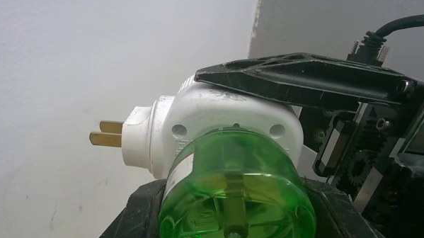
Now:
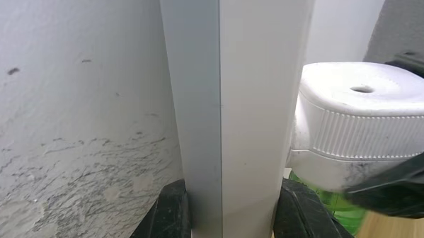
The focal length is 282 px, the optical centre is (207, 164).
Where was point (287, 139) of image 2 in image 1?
moved
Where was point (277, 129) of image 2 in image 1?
moved
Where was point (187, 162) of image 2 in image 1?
moved
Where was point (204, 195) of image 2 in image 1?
moved
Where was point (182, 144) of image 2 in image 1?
moved
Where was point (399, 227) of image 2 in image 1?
out of view
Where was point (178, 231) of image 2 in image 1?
on the gripper
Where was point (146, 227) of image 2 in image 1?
on the gripper
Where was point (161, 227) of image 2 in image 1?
on the gripper
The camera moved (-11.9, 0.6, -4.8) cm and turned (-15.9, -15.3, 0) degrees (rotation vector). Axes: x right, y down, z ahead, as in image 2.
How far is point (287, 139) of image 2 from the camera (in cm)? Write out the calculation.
In image 1: it moved, so can't triangulate
Estimated depth ≈ 7.1 cm
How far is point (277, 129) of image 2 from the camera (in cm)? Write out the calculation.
In image 1: it moved, so can't triangulate
Estimated depth ≈ 6.9 cm
